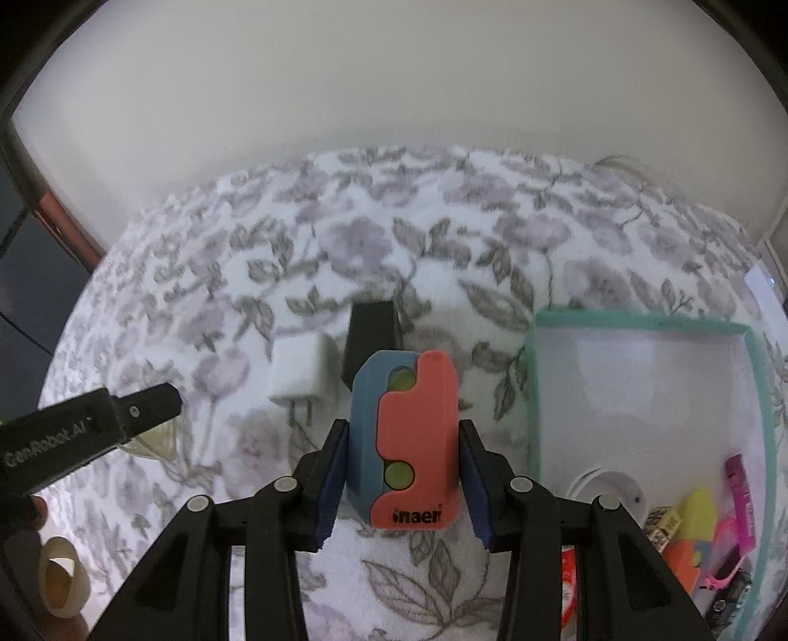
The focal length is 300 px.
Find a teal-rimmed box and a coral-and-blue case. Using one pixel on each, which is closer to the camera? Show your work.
Teal-rimmed box: at (640, 323), depth ~ 15.0 cm
Coral-and-blue case: at (405, 439), depth ~ 10.0 cm
Depths: 10.0 < 15.0
Answer: coral-and-blue case
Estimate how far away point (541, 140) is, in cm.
28.5
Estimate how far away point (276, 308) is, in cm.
23.1
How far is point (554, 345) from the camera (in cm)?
17.3
